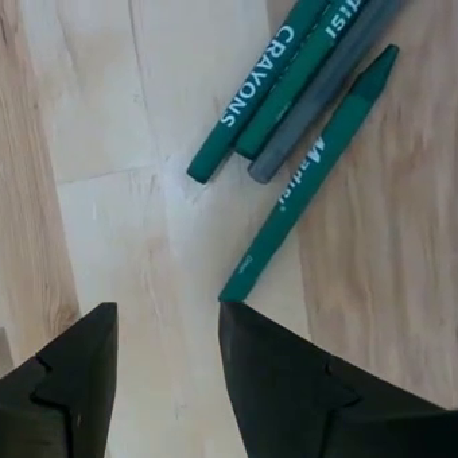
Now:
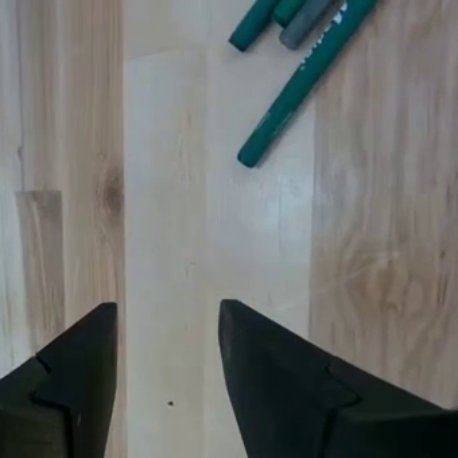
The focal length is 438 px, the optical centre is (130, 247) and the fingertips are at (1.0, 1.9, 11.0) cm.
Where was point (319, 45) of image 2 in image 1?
[298, 184]
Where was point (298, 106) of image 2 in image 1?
[279, 246]
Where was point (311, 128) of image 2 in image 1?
[297, 263]
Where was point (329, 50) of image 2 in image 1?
[309, 189]
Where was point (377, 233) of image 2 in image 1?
[388, 371]
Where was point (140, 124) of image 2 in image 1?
[90, 256]
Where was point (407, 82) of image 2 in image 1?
[397, 216]
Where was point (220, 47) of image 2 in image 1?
[173, 170]
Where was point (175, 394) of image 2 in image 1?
out of view
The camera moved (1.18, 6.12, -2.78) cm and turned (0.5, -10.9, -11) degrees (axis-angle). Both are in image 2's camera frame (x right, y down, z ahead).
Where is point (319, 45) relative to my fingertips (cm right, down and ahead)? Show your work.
Same point in image 1: (298, 184)
Lens distortion: small
Without the rotation = (298, 184) rotated by (-0.5, 10.9, 11) degrees = (412, 227)
Parallax in y = 227 - 45 = 182 px
Pixels from centre = 227 - 247 = -20 px
Depth = (focal length * move down - pixels from centre * move ahead) / parallax = (438 * 6.12 - (-20) * (-2.78)) / 182 = (2680.56 - 55.6) / 182 = 2624.96 / 182 = 14.4 cm
Right of the camera = (x - centre x) * depth / focal length = (319 - 130) * 14.4 / 438 = 6.2 cm
Down from the camera = (y - centre y) * depth / focal length = (45 - 247) * 14.4 / 438 = -6.6 cm
Offset = (right, down, depth) - fingertips = (6.2, -6.6, 14.4) - (1.0, 1.9, 11.0) = (5.2, -8.5, 3.4) cm
If I closed now, would that point be between the fingertips? no
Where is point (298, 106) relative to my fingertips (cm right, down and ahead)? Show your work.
Same point in image 1: (279, 246)
Lens distortion: small
Without the rotation = (279, 246) rotated by (-0.5, 10.9, 11) degrees = (376, 289)
Parallax in y = 289 - 106 = 183 px
Pixels from centre = 289 - 247 = 42 px
Depth = (focal length * move down - pixels from centre * move ahead) / parallax = (438 * 6.12 - 42 * (-2.78)) / 183 = (2680.56 - (-116.76)) / 183 = 2797.32 / 183 = 15.3 cm
Right of the camera = (x - centre x) * depth / focal length = (298 - 130) * 15.3 / 438 = 5.9 cm
Down from the camera = (y - centre y) * depth / focal length = (106 - 247) * 15.3 / 438 = -4.9 cm
Offset = (right, down, depth) - fingertips = (5.9, -4.9, 15.3) - (1.0, 1.9, 11.0) = (4.9, -6.8, 4.3) cm
If I closed now, would that point be between the fingertips? no
